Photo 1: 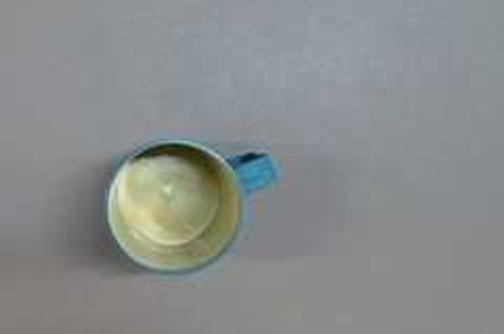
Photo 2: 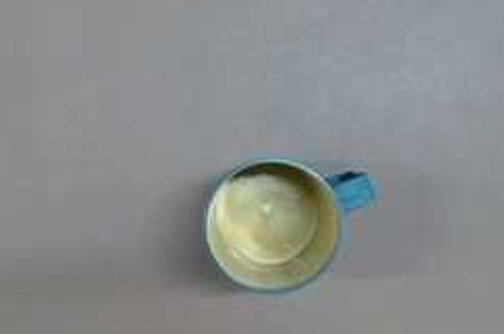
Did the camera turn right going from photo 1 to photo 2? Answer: No.
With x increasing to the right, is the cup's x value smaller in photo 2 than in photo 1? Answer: No.
